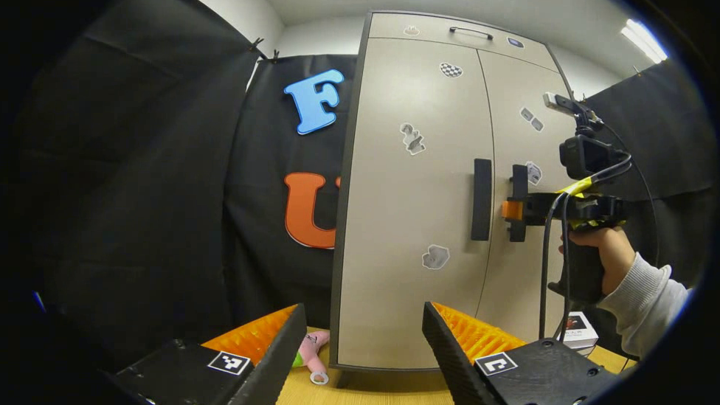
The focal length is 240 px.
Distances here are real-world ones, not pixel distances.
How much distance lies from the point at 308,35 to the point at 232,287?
4.821 ft

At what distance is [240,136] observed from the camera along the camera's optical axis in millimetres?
798

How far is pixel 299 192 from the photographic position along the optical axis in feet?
2.809

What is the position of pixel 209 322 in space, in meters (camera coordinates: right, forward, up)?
(-0.543, 0.611, -0.480)

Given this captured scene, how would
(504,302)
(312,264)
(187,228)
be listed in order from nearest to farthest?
(504,302) < (187,228) < (312,264)

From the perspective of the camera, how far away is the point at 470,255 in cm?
34.3

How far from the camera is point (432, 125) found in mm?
359

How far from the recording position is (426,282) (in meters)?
0.348

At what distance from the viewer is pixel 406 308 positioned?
349mm

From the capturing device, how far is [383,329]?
0.352 metres

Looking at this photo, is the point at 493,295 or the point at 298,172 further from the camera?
the point at 298,172

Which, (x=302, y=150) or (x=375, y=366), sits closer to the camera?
(x=375, y=366)

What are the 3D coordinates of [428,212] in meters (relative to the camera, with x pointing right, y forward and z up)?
(0.107, 0.354, -0.017)

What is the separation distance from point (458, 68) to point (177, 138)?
2.401 feet

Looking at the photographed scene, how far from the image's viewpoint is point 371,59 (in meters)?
0.376

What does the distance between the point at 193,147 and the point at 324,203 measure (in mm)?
512

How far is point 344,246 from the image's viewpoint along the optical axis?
364 mm

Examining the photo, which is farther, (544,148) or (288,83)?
(288,83)

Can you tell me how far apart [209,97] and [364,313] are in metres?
0.819

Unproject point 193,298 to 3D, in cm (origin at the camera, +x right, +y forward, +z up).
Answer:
(-54.4, 56.4, -34.7)

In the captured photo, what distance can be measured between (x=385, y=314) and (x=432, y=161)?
0.297 m

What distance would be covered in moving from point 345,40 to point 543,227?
4.172 feet

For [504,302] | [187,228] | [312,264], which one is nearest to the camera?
[504,302]
